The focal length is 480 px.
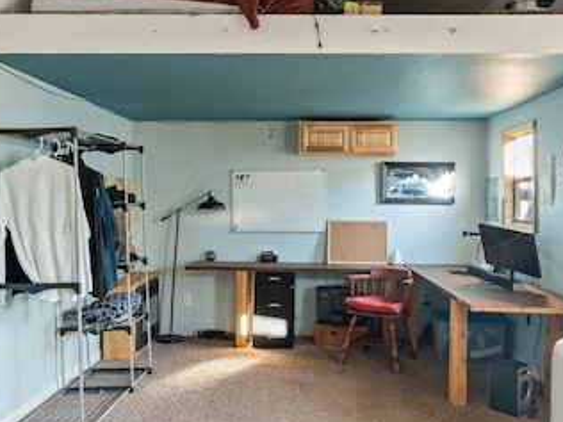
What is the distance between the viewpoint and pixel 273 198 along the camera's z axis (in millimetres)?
4846

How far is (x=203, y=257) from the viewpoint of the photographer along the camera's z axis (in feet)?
16.1

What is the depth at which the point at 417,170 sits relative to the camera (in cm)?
469

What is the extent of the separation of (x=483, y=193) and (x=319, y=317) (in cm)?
201

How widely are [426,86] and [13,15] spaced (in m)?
2.47

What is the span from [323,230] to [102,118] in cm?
225

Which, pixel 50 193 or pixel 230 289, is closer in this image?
pixel 50 193

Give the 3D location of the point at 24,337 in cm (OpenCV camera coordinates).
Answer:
(-159, 78, 316)

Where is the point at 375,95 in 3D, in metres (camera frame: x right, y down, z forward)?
(0.70, -0.86, 3.55)

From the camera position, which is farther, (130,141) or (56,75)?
(130,141)

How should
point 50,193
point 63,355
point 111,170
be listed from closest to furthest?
point 50,193
point 63,355
point 111,170

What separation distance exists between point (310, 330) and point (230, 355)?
90 cm

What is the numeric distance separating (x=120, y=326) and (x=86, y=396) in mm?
510

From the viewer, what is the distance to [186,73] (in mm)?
2953

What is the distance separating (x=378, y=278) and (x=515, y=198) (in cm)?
143

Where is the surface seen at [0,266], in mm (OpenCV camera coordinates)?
(-1513, 296, 2755)

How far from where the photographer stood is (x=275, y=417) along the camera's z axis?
3.04 metres

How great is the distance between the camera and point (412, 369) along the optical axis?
3.85m

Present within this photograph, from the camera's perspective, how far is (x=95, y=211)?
3.07 m

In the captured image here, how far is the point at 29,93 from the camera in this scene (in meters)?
3.07

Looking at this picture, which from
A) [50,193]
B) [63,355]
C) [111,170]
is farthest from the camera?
[111,170]

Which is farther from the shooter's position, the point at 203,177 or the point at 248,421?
the point at 203,177

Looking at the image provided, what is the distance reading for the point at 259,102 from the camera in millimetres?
3874
